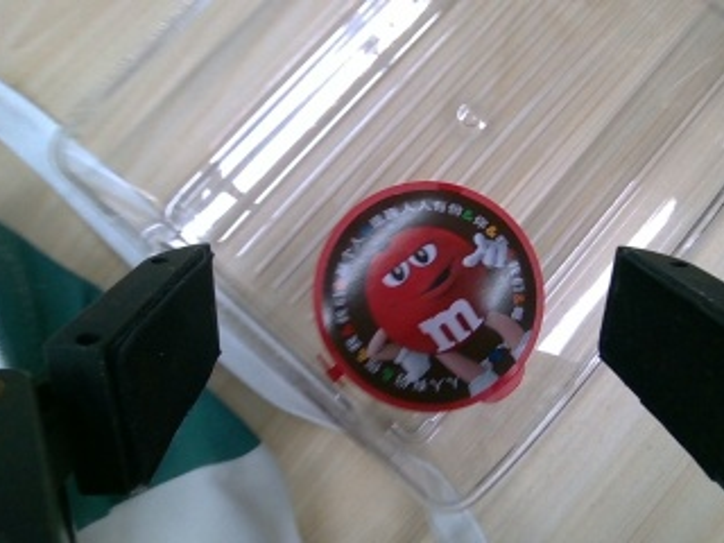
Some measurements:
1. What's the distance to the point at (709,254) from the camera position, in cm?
roughly 21.8 centimetres
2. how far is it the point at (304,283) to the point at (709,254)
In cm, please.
roughly 18.4 centimetres
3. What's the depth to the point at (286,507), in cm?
roughly 17.3 centimetres
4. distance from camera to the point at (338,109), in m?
roughly 0.226 metres
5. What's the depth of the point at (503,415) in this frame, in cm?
roughly 20.9 centimetres
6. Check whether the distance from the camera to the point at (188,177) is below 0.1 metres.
no
